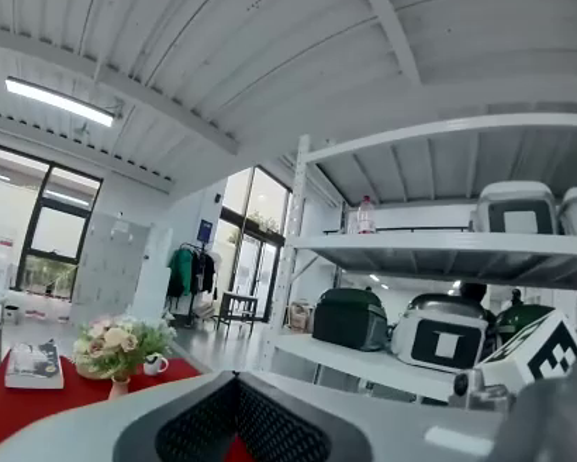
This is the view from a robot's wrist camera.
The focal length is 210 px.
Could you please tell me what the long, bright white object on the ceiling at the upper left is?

A ceiling light

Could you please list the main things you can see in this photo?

There is a bouquet of flowers, a book, a white cup, a shelving unit with cases on it, a clothes rack, and some large windows.

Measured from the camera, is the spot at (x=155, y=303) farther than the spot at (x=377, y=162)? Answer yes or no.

Yes

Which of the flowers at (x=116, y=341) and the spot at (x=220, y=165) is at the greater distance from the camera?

The spot at (x=220, y=165)

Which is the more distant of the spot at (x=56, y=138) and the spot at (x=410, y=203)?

The spot at (x=56, y=138)

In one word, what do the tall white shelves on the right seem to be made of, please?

Metal

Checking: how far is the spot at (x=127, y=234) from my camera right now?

252 cm

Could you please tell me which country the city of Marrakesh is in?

Morocco

